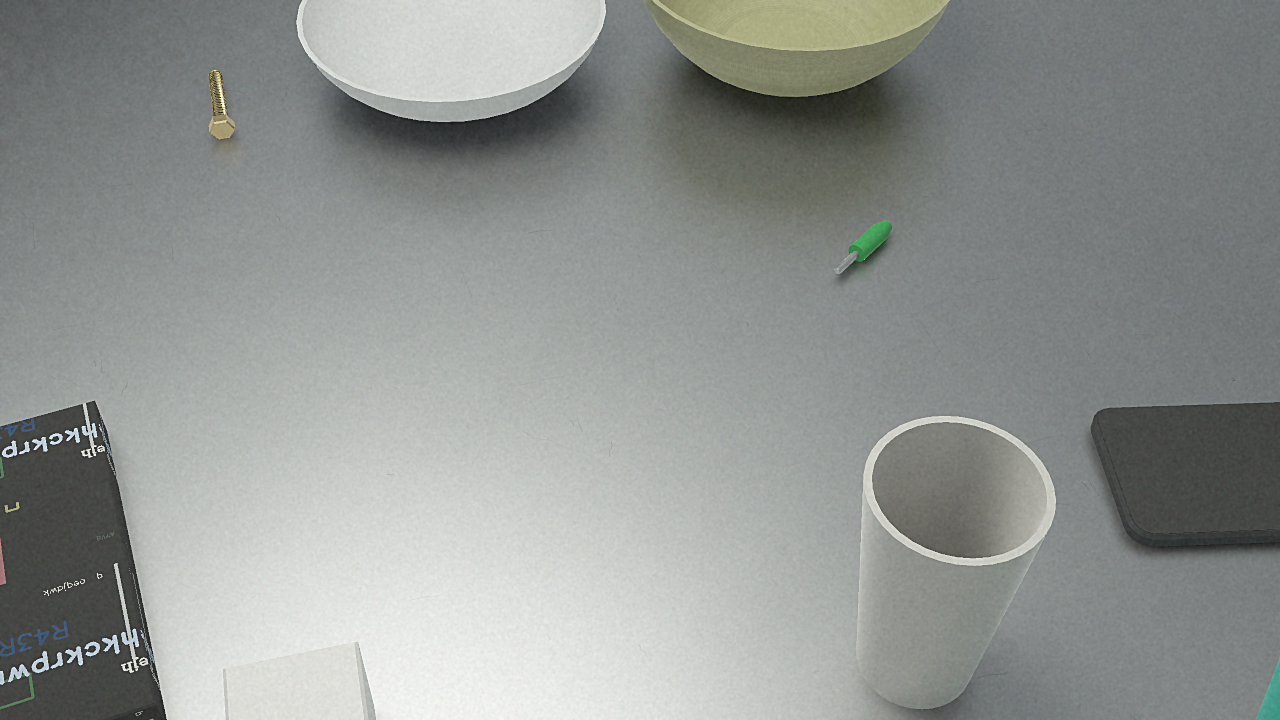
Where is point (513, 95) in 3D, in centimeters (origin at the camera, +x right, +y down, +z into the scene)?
(-6.9, -14.3, 78.2)

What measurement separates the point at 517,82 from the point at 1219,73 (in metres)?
0.421

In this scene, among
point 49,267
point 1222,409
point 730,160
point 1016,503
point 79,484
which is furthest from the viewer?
point 730,160

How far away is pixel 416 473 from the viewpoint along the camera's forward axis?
0.652m

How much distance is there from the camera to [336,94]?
84.9cm

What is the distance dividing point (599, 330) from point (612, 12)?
0.282m

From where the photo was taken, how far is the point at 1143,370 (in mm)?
698

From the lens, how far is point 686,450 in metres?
0.662

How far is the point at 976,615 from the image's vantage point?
513 millimetres

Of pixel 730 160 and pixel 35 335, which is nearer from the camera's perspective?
pixel 35 335

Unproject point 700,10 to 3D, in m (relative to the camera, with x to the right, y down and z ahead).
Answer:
(0.037, -0.216, 0.890)

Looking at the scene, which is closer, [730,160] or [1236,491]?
[1236,491]

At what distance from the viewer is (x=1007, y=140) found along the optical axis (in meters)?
0.822

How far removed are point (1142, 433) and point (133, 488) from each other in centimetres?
45.8

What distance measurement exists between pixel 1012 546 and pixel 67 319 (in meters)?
0.470

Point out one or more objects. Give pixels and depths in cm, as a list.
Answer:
- bowl [448,51]: 87.3 cm
- cup [951,513]: 55.7 cm

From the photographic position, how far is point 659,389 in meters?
0.688

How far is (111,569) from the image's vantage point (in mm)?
588
